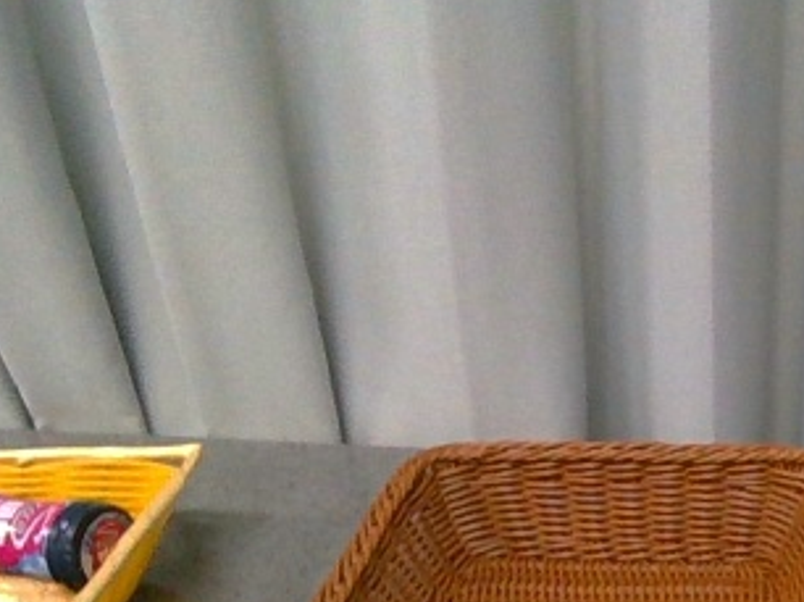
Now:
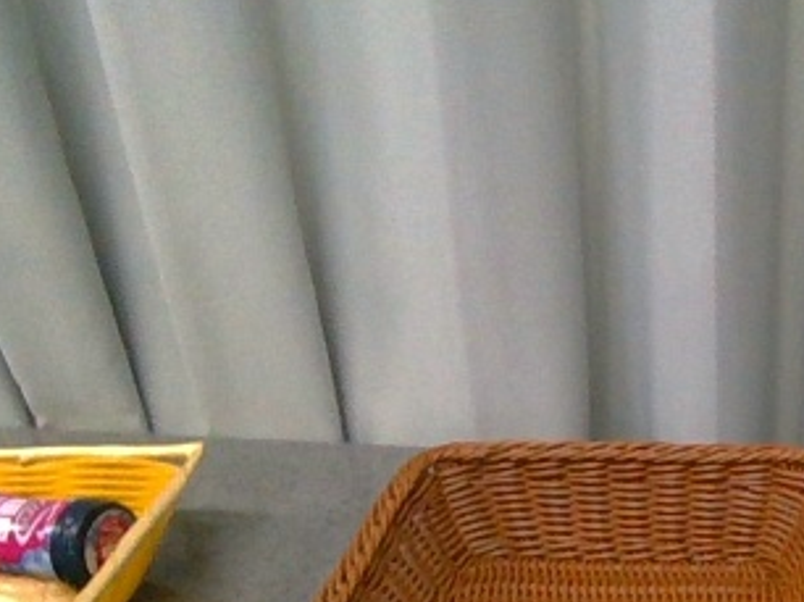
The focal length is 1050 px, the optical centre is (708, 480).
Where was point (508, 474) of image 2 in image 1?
[506, 475]
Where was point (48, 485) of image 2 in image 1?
[46, 486]
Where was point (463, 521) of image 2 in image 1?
[461, 522]
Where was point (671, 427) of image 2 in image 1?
[668, 426]
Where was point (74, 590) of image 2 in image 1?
[72, 591]
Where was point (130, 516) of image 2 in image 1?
[126, 518]
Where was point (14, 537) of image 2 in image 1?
[11, 540]
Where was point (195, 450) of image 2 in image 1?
[193, 452]
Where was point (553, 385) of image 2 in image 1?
[550, 385]
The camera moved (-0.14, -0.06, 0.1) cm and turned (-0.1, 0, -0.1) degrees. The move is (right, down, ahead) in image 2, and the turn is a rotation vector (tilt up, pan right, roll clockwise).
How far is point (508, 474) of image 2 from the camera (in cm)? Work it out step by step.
In image 1: (506, 475)
Lens distortion: small
Corrected for the turn = (506, 475) rotated by (0.1, 0, 0.1) degrees = (506, 473)
Parallax in x = 506 - 508 = -2 px, too small to triangulate
Estimated depth: about 58.9 cm
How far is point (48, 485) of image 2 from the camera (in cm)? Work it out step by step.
In image 1: (46, 486)
Lens distortion: small
Corrected for the turn = (46, 486) rotated by (0.1, 0, 0.1) degrees = (46, 483)
Parallax in x = 46 - 48 = -2 px, too small to triangulate
Estimated depth: about 60.1 cm
